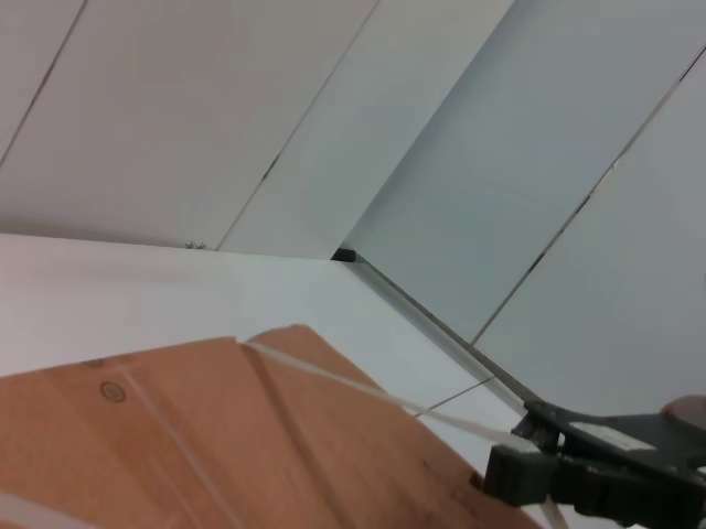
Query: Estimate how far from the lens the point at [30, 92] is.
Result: Looks like 69.0 cm.
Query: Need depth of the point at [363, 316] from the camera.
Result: Depth: 124.8 cm.
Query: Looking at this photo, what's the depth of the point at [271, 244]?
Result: Close to 120.6 cm.
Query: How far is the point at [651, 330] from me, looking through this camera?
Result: Roughly 118.8 cm from the viewpoint.
